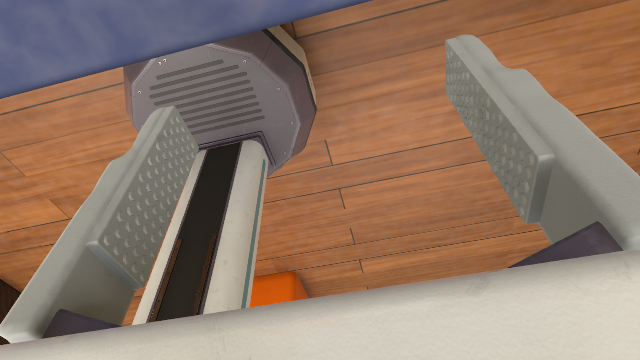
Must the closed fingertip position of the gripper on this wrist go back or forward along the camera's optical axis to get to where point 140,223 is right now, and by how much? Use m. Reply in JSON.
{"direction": "back", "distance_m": 0.035}

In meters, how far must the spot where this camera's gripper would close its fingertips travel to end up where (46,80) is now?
0.388

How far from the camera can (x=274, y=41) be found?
93.4cm

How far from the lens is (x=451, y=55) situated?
123 millimetres

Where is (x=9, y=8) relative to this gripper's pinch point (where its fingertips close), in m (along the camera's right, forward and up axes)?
(-0.288, 0.196, 0.129)

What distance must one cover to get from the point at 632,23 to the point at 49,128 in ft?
6.436

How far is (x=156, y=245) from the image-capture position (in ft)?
0.374

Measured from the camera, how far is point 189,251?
2.471 feet

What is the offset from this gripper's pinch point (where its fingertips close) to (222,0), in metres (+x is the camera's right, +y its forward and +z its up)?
(-0.088, 0.196, 0.137)

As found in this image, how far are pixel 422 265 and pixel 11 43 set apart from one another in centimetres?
186.7

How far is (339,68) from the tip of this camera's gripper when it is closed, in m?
1.084

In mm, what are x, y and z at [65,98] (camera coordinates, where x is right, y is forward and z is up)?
(-862, 1218, 276)

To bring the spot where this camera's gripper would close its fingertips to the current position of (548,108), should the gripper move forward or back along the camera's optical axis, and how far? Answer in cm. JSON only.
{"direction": "back", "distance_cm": 5.7}

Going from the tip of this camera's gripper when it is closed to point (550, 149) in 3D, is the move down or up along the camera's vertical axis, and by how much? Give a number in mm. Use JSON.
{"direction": "down", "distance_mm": 25}

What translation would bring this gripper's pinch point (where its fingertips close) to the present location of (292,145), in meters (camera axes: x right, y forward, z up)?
(-0.077, 0.921, 0.070)

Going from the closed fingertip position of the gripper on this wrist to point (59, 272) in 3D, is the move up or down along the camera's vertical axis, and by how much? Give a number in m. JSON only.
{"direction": "down", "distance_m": 0.054}

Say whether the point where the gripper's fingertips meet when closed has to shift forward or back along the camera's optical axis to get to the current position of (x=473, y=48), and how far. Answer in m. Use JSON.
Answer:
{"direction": "back", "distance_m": 0.026}

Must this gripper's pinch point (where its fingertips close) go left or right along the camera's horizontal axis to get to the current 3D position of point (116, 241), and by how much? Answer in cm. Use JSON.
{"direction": "left", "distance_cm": 5.1}

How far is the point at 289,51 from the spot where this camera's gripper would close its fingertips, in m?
0.876

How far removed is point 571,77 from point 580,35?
145 millimetres
